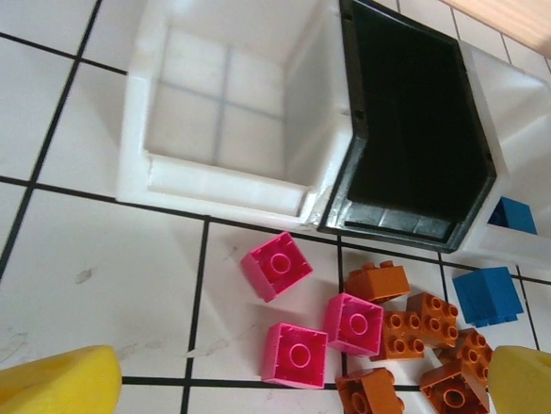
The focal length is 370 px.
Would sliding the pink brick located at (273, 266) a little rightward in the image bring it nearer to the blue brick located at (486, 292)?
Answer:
yes
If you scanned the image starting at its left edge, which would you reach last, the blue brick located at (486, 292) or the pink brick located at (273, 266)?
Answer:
the blue brick
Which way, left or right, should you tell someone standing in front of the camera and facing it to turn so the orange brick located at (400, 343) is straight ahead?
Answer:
left
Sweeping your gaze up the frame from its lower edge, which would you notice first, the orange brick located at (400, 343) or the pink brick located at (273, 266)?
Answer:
the orange brick
